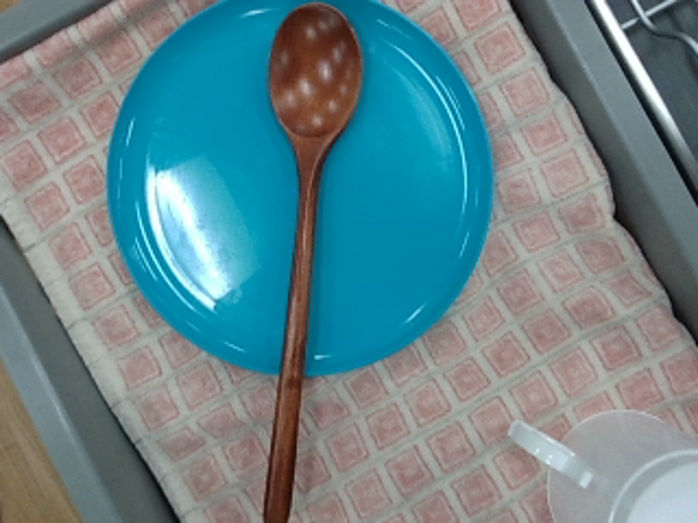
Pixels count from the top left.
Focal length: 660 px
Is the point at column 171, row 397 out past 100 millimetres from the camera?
Yes

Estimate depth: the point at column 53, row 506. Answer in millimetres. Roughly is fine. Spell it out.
Three hundred ninety-six millimetres

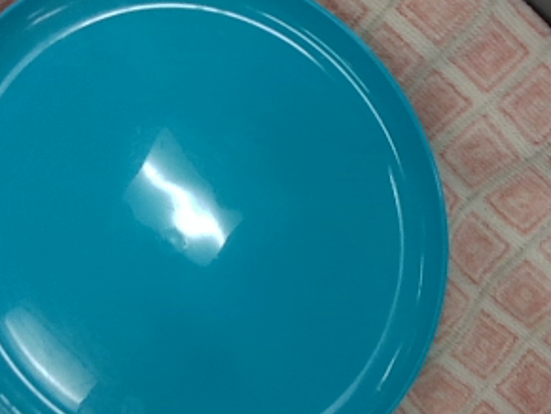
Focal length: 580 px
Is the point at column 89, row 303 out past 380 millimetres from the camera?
No

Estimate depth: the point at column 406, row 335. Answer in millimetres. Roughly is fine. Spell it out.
One hundred seventy-nine millimetres

